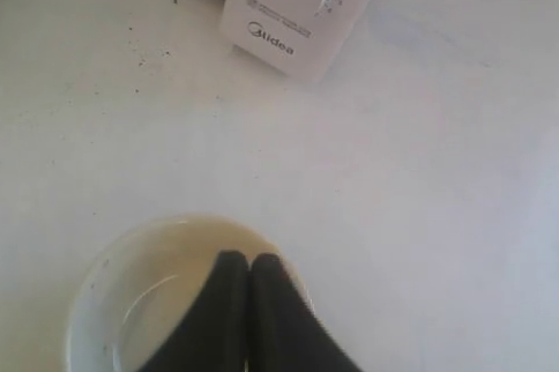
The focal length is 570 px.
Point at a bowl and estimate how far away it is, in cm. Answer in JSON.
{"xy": [134, 314], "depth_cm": 33.5}
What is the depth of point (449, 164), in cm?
42.4
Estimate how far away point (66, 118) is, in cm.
38.7
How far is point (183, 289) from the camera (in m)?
0.343
